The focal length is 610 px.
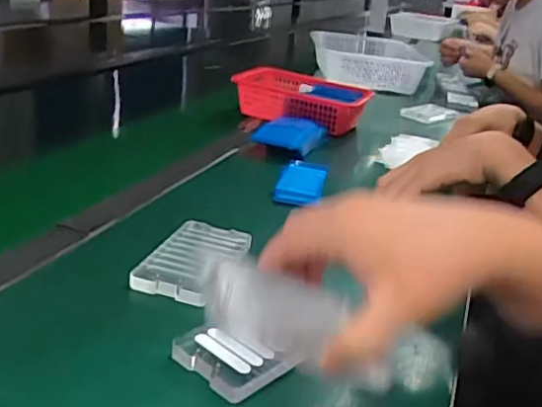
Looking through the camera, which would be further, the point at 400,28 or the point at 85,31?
the point at 400,28

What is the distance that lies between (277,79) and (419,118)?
296mm

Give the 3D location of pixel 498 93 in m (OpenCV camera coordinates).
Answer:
(0.567, -0.275, 1.482)

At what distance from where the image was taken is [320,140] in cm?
92.6

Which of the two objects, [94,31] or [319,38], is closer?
[319,38]

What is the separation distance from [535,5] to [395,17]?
4.188 feet

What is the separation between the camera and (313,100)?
957 millimetres

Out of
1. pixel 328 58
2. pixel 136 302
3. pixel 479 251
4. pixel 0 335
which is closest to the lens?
pixel 479 251

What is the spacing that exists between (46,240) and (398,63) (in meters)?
1.019

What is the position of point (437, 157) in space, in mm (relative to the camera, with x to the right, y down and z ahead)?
(159, -44, 569)

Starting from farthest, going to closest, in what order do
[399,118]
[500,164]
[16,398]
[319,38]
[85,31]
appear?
[85,31], [319,38], [399,118], [500,164], [16,398]

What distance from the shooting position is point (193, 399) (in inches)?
15.41

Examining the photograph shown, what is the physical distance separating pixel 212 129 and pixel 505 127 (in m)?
0.433

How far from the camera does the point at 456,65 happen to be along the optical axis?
1.604m

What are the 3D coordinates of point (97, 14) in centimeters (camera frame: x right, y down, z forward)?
(-54.1, -59.0, 189.7)

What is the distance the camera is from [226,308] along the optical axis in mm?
306

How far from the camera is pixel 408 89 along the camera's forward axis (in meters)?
1.513

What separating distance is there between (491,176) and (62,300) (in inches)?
15.84

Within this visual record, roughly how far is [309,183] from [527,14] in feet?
3.532

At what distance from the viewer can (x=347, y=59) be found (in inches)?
53.47

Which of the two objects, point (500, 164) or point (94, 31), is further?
point (94, 31)

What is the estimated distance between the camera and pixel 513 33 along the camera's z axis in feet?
5.031

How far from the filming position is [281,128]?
35.93 inches
